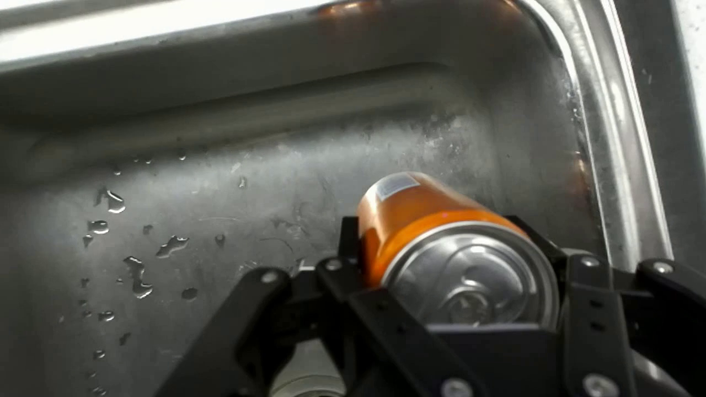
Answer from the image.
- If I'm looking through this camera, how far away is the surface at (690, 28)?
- 19.1 centimetres
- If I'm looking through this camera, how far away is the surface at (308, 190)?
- 29.6 centimetres
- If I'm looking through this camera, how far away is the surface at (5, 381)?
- 26.5 centimetres
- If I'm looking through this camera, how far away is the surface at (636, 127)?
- 18.1 centimetres
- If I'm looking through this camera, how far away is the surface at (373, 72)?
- 28.2 centimetres
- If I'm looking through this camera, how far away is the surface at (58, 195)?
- 29.3 centimetres
